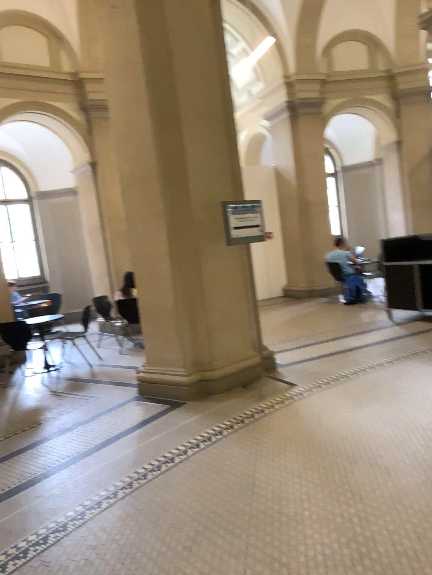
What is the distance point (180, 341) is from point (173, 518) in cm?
222

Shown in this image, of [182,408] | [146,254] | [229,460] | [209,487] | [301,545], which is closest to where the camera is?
[301,545]

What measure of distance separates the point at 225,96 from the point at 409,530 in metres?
4.06

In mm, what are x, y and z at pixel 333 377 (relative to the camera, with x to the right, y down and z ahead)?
(1125, 888, 4656)

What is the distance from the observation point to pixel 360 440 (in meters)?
3.25

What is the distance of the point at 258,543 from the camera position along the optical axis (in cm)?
230

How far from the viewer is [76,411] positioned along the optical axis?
15.1 feet

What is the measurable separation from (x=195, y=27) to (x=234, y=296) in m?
2.63

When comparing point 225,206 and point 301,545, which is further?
point 225,206

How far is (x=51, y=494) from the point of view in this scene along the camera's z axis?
3051mm

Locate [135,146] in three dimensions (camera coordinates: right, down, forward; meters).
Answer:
(-0.78, -1.34, 4.59)

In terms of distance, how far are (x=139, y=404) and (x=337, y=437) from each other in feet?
6.61

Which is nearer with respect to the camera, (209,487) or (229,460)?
(209,487)

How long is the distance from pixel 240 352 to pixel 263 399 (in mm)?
739

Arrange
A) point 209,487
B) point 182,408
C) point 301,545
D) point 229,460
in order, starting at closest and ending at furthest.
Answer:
point 301,545 < point 209,487 < point 229,460 < point 182,408

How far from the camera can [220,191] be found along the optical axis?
4.74 meters

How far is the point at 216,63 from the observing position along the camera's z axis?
4754 millimetres

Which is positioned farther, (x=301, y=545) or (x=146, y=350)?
(x=146, y=350)

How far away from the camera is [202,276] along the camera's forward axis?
15.3ft

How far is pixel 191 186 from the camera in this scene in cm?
460

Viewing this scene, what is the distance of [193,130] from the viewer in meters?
4.61

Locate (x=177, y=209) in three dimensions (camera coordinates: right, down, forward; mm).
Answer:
(-373, -736, 4590)

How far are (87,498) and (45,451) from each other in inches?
38.5
